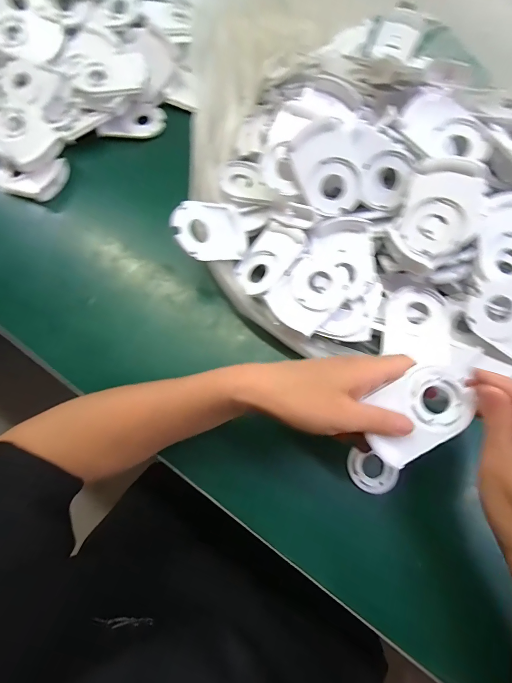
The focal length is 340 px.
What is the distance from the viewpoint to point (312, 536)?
0.998ft

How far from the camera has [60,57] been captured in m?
0.416

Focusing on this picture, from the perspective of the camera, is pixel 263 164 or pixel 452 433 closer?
pixel 452 433

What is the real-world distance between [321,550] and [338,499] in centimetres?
4.5

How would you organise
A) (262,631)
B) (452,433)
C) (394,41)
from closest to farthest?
(452,433) → (262,631) → (394,41)

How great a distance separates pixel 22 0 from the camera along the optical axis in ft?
1.391

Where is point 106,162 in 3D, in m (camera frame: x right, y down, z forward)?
(-0.197, -0.236, 0.444)

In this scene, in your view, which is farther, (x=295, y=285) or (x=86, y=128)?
(x=86, y=128)

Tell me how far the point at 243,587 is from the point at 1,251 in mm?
436

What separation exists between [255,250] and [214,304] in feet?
0.250

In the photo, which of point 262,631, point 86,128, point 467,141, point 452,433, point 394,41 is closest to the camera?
point 452,433

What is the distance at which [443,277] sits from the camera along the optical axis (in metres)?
0.319

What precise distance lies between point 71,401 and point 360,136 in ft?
1.155

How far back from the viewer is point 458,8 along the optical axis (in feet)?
1.020

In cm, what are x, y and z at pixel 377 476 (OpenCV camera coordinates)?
(11.0, 12.3, 30.7)

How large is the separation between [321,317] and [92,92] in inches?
14.97

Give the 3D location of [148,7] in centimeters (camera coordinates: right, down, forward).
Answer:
(-13.8, -43.0, 43.5)

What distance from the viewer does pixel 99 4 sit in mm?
430

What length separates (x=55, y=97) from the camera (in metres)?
0.398

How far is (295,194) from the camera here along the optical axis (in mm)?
334

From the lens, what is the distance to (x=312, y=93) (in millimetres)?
347

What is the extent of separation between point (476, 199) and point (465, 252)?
4.6 centimetres

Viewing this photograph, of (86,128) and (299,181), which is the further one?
(86,128)
